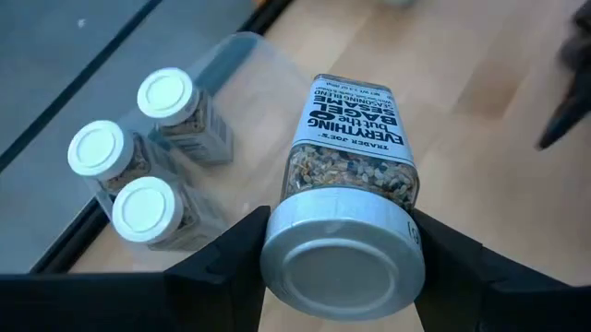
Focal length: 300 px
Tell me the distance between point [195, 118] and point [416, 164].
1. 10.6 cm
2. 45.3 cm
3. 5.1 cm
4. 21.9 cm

4

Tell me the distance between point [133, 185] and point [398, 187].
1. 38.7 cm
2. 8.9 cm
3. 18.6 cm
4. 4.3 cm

3

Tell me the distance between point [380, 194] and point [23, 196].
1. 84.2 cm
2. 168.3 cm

2

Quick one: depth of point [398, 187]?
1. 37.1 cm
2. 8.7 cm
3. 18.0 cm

2

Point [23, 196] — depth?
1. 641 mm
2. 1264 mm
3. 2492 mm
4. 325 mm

2

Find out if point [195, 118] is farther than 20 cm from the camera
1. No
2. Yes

2

